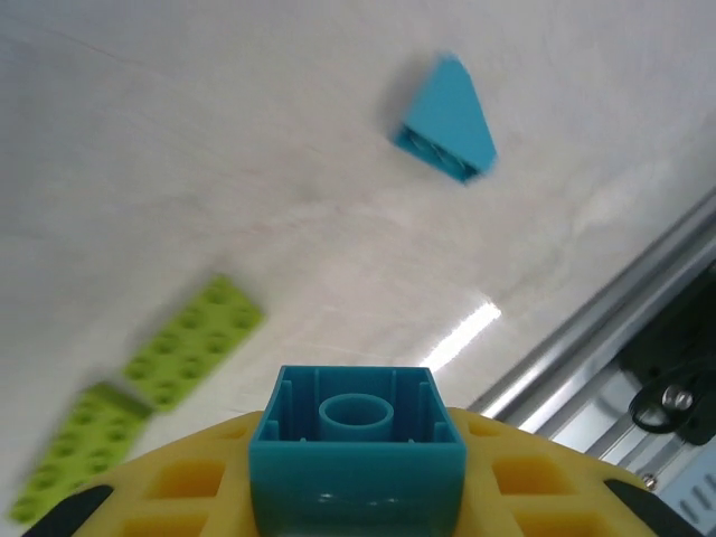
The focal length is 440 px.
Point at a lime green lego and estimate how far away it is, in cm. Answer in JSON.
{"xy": [219, 318], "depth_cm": 20.2}
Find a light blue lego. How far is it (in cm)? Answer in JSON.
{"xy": [443, 129], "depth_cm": 20.4}
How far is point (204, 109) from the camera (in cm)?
22.0
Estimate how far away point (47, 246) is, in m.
0.210
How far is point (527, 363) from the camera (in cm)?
24.3
